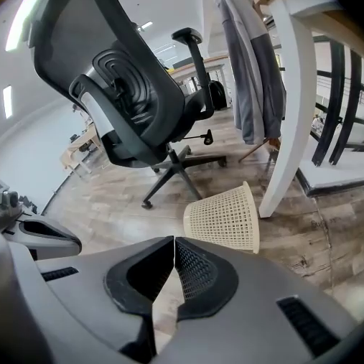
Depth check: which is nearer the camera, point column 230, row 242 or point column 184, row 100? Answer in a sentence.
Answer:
Point column 184, row 100 is nearer.
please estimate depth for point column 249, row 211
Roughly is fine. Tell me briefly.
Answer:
288 millimeters.
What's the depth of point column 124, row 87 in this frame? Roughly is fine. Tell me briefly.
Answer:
Maybe 252 millimeters.
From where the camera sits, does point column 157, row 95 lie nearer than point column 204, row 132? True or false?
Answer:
true
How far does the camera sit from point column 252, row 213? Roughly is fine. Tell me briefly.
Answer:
282 millimeters or so.
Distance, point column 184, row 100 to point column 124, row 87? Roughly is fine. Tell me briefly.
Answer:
Close to 205 millimeters.
